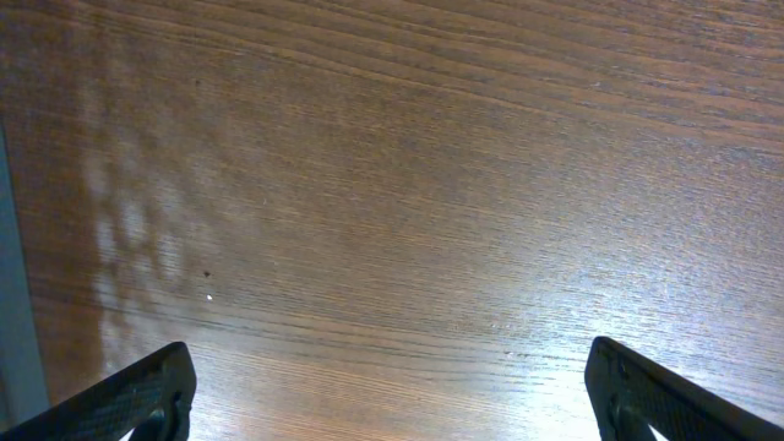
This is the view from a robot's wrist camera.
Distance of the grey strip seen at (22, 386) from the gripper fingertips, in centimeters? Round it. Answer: 30cm
